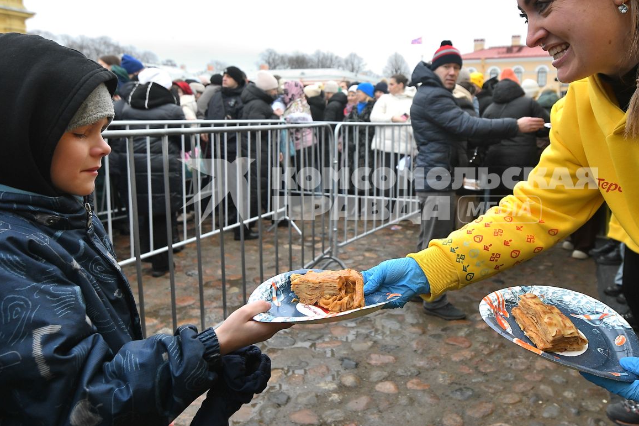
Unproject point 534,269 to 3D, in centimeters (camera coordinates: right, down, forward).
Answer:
(267, 70, 610)

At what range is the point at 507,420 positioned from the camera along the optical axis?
128 inches

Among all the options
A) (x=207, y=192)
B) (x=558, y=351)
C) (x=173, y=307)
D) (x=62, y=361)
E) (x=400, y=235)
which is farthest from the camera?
(x=400, y=235)

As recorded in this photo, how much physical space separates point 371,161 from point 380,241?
1.66m

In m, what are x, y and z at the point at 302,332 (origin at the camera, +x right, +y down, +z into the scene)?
(-0.13, 1.05, 4.63)

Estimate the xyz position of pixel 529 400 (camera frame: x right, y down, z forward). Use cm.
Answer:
(146, 130, 346)

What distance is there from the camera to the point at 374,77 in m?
39.0

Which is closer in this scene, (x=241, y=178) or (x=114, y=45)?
(x=241, y=178)

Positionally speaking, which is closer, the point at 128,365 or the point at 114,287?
the point at 128,365

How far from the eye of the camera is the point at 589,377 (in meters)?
1.44

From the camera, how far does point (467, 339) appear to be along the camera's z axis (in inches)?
174

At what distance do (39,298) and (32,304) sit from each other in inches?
0.9

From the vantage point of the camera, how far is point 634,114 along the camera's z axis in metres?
1.39

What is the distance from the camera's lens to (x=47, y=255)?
1443 mm

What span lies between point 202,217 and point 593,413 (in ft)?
19.3

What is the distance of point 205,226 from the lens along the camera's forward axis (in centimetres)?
843

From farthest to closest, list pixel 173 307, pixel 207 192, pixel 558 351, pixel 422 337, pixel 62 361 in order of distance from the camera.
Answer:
pixel 207 192 → pixel 422 337 → pixel 173 307 → pixel 558 351 → pixel 62 361

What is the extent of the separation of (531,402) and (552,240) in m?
1.88

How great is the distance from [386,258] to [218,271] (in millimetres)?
2133

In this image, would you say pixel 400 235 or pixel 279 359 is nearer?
pixel 279 359

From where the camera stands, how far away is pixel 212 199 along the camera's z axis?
584cm

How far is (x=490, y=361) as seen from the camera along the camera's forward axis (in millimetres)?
4032

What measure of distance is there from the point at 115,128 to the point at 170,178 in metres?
0.82
